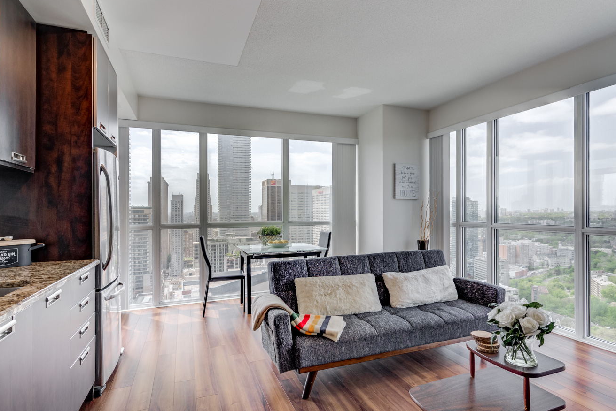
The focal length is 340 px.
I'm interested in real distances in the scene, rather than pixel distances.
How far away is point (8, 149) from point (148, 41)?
1602 mm

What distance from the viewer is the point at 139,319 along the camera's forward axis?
396cm

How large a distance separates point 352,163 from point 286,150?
108cm

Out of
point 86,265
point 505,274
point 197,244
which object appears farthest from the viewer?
point 197,244

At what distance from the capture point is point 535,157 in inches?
141

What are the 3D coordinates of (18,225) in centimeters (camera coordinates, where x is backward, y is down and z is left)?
(-223, 13, 179)

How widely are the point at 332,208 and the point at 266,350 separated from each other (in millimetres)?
3206

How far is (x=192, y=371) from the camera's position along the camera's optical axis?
264 cm

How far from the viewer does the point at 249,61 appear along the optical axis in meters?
3.48

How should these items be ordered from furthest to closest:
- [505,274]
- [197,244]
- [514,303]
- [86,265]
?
[197,244], [505,274], [86,265], [514,303]

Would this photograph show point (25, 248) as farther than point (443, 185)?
No

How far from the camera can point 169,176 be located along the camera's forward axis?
15.3 ft

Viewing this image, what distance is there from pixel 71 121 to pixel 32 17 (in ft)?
2.07

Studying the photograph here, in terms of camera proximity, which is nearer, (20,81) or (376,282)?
(20,81)

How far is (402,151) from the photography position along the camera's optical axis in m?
4.83

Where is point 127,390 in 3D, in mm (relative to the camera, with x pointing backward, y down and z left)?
(-2385, 1279, 1235)

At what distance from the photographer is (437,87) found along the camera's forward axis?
412 cm

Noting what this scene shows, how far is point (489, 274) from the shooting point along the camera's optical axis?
4.04 meters

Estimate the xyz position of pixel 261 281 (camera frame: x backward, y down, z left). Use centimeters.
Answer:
(-509, 113, 68)

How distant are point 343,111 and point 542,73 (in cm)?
254

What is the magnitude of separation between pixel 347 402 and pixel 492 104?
142 inches

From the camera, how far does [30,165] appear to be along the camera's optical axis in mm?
2175
